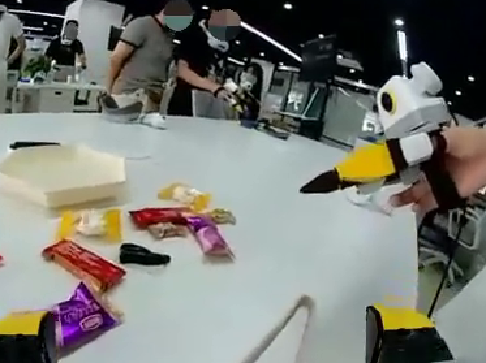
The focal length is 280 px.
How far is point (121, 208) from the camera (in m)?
0.36
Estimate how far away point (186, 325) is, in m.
0.20
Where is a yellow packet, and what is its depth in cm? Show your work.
Pixel: (184, 194)
Edge pixels: (165, 188), (208, 204)
Size in pixels = sqrt((208 - 165)**2 + (204 - 188)**2) = 46 px
Real size ~ 7.2 cm
Distance from the camera = focal length * real size / size in pixels = 280 * 7.2 / 46 = 43.8 cm
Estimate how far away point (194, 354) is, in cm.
17.1
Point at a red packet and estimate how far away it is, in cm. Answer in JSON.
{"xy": [94, 269], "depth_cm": 21.5}
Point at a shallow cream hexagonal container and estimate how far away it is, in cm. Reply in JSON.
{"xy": [54, 176], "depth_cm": 39.0}
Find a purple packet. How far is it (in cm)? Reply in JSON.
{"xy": [206, 233], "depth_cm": 31.3}
